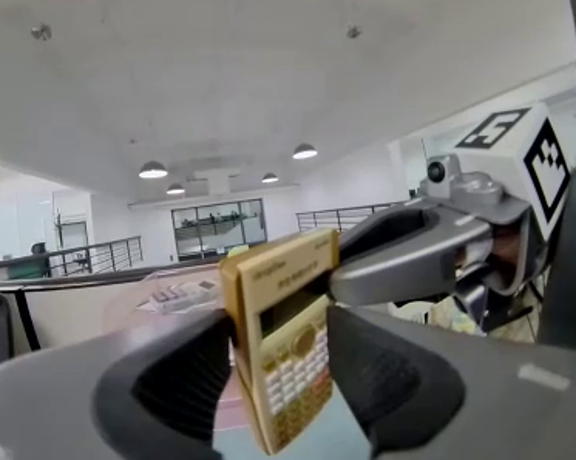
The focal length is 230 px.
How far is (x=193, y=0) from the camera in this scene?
1.635 metres

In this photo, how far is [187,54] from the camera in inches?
94.98

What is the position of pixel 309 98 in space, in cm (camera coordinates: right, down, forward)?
(43.2, -248.5, 395.3)

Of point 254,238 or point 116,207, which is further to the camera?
point 254,238

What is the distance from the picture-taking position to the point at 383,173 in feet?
15.247

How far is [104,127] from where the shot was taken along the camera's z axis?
11.088 ft

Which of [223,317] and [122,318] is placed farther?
[122,318]

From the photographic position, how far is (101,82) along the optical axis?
2.375 m

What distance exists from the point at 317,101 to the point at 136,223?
620.7 centimetres

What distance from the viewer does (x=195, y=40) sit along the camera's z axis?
2214 millimetres

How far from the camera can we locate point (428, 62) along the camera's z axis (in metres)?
2.527

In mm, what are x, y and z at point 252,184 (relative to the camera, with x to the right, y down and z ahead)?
(-1139, -1456, 7277)

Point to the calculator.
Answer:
[288, 337]

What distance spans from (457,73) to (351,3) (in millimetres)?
1685

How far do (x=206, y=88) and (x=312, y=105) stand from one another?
6.986 ft

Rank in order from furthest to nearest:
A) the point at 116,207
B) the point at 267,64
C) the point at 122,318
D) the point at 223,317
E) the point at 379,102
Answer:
the point at 116,207
the point at 379,102
the point at 267,64
the point at 122,318
the point at 223,317

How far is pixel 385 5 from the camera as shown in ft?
6.445

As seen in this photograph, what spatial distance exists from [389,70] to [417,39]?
27.23 inches
